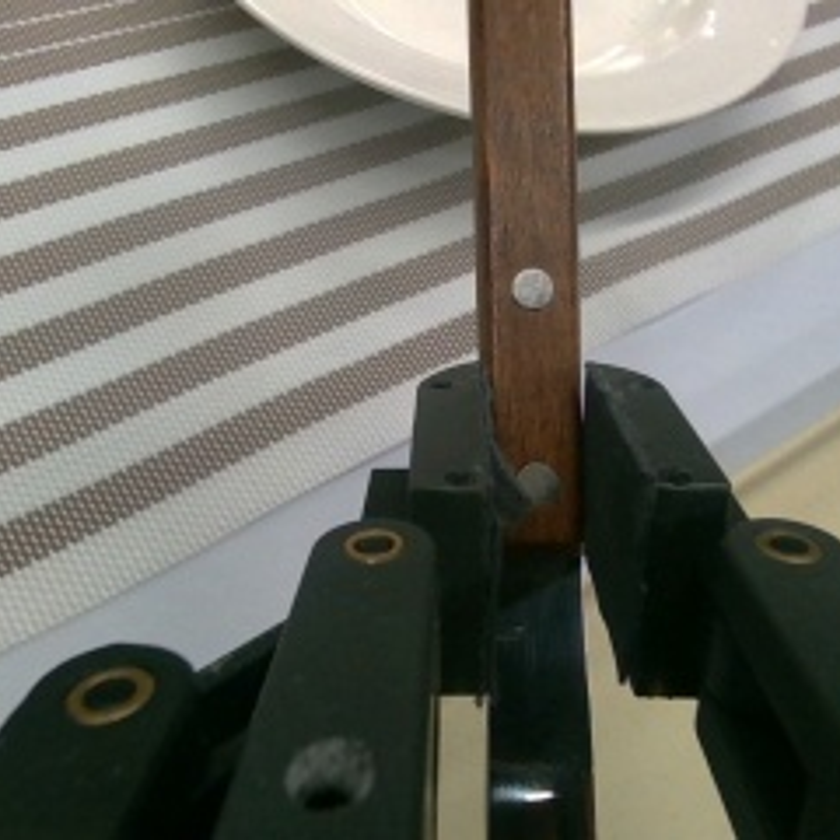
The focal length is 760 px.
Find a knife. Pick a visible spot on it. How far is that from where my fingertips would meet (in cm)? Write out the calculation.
Where the fingertips would meet: at (526, 433), depth ≈ 11.2 cm
Knife: at (523, 211), depth ≈ 9.9 cm
Forward = object depth − fingertip depth = 9.9 − 11.2 = -1.3 cm
Right of the fingertips ≈ -0.2 cm
Down from the fingertips ≈ -2.9 cm
Straight-line distance = √(forward² + right² + down²) = √((-1.3)² + (-0.2)² + (-2.9)²) = 3.2 cm
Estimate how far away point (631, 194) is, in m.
0.246
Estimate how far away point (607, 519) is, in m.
0.089
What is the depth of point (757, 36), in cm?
24.3
